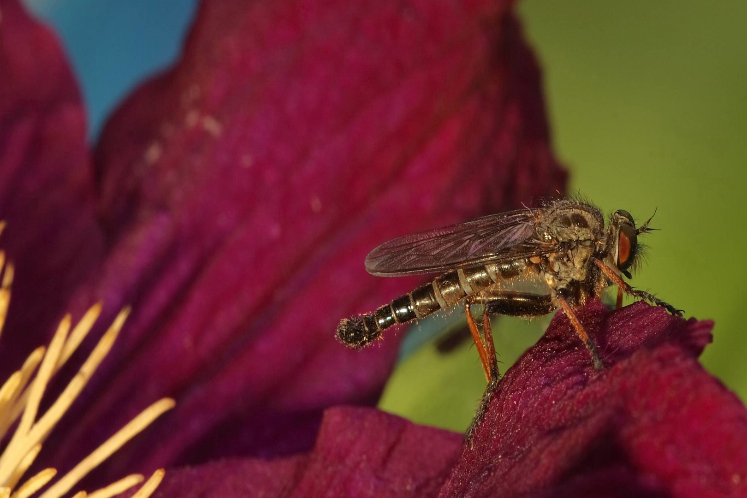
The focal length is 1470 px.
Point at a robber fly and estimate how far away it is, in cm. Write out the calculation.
Position in the image: (504, 259)
Edges: (340, 323), (650, 230)
Apparent span = √((650 - 340)² + (323 - 230)²) = 324 px
Real span ≈ 1.5 cm
Depth = focal length × real span / apparent span = 1470 × 1.5 / 324 = 6.8 cm
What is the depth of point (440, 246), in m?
0.07
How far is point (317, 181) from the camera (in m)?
0.07
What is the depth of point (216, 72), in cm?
7.5
